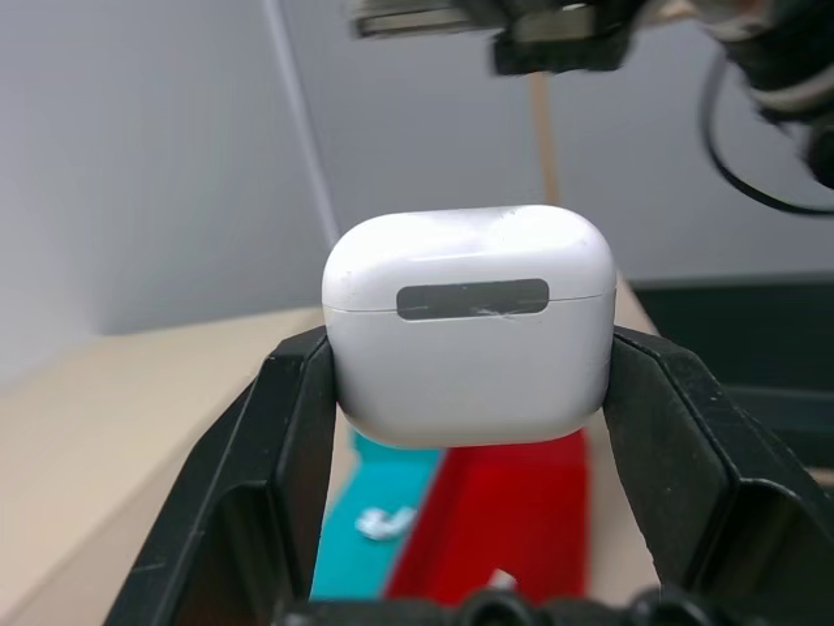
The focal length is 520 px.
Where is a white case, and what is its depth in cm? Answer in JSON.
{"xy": [471, 316], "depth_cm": 8.5}
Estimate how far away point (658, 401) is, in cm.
7.4
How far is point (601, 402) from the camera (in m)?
0.093
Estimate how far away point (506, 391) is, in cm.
8.9
